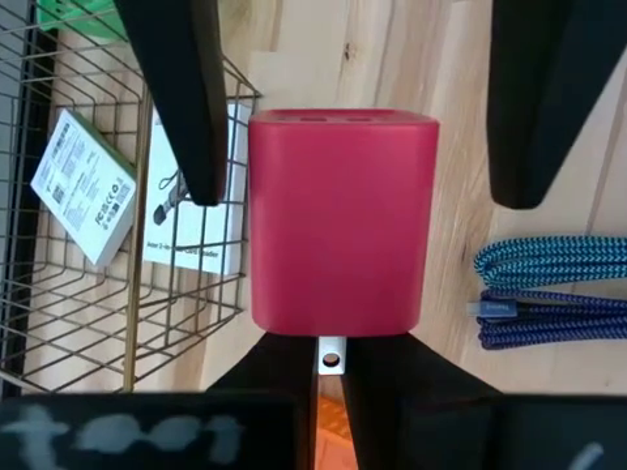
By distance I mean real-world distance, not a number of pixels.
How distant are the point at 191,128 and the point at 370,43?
229mm

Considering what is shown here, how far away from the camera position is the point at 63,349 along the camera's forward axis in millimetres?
390

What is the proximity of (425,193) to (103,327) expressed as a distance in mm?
371

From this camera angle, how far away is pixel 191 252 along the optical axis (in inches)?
11.85

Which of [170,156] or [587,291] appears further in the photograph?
[170,156]

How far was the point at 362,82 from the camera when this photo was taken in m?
0.266

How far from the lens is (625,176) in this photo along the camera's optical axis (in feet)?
0.693

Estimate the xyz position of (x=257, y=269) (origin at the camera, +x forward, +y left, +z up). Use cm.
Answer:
(7.6, 1.0, -0.6)

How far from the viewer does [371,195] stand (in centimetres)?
7.1

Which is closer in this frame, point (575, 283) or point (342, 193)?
point (342, 193)

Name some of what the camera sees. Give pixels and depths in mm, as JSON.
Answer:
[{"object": "pink block", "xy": [342, 222], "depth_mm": 72}]

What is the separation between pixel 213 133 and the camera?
2.61 inches

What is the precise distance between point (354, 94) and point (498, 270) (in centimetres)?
13.5

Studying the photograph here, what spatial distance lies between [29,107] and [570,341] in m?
0.465

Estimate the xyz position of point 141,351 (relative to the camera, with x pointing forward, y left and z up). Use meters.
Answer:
(0.347, 0.145, -0.098)

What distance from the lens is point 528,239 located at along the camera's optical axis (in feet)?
0.723

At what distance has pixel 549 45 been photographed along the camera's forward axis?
0.061 metres

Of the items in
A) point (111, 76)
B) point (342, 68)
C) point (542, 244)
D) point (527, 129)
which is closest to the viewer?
point (527, 129)
